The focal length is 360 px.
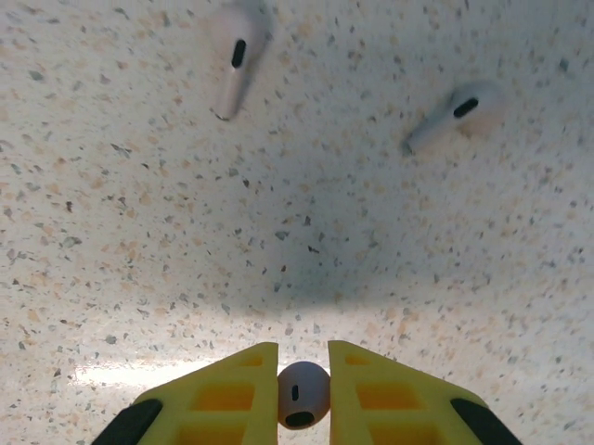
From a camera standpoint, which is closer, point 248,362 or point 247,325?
point 248,362

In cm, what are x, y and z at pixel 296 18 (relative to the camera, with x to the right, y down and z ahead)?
(-0.1, -6.7, 11.6)

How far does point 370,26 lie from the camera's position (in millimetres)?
117

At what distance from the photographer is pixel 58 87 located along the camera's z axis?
0.378ft

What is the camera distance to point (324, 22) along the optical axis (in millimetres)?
116

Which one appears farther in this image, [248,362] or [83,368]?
[83,368]

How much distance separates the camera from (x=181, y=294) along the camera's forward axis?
0.13 metres

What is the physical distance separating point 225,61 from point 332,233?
0.215 feet

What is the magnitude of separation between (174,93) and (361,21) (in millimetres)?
65

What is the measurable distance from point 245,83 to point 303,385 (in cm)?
9.2

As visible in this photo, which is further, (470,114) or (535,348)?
(535,348)

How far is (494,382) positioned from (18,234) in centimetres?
17.7

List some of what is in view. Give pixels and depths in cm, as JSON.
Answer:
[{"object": "held lilac bud", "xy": [299, 394], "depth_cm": 8.8}]

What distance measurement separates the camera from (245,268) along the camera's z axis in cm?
12.5

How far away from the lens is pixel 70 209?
120mm

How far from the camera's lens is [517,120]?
0.12 meters

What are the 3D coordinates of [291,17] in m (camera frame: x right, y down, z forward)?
(-0.002, -0.067, 0.115)

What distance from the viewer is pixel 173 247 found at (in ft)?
0.41
